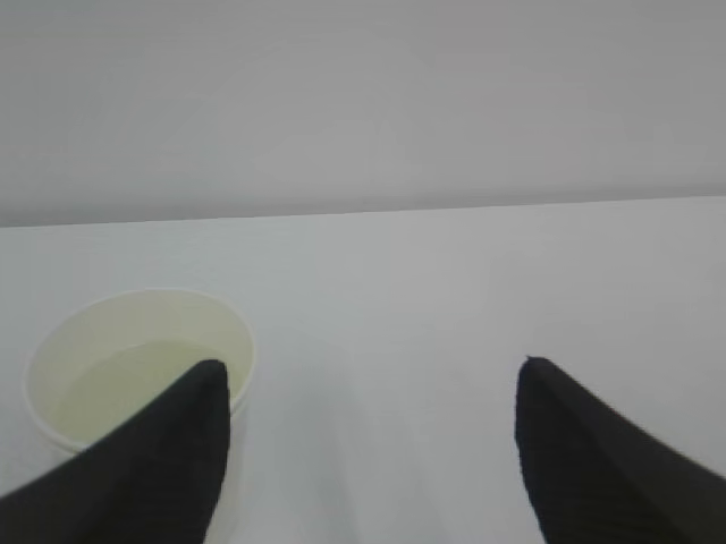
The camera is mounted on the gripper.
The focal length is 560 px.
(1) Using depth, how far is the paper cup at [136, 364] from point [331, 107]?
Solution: 25.5 cm
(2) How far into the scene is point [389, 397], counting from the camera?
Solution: 28.1 cm
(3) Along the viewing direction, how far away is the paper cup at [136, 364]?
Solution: 19.8 cm
